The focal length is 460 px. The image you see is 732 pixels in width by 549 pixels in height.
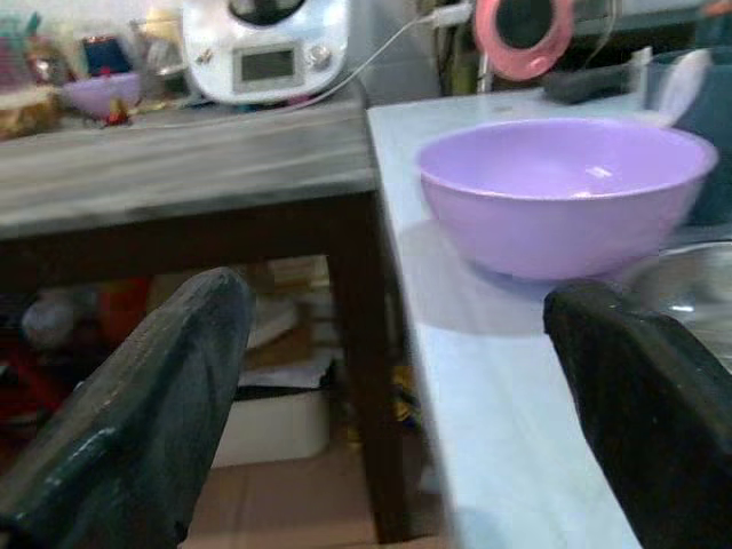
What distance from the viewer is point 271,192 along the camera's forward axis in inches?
17.20

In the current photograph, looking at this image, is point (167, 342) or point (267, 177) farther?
point (267, 177)

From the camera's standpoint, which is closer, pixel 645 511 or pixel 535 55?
pixel 645 511

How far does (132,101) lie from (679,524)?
98.1 cm

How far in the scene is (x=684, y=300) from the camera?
18.8 centimetres

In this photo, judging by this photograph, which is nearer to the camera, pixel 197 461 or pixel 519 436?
pixel 197 461

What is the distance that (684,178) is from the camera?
0.181 metres

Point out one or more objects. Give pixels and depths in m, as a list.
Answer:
- purple bowl (567, 188): 0.271 m

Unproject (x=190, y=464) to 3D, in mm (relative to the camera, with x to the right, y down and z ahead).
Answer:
(-26, 30, 69)

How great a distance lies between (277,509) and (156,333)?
0.948m

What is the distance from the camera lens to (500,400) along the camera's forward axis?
0.568ft

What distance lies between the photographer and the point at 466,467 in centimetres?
15.0

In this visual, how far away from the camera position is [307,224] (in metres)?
0.468

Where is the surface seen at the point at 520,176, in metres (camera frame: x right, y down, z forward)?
(0.096, -0.056, 0.284)

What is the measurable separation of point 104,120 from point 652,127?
2.748 feet

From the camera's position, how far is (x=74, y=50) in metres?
0.930

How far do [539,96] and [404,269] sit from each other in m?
0.496

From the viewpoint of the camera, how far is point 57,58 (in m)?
0.933
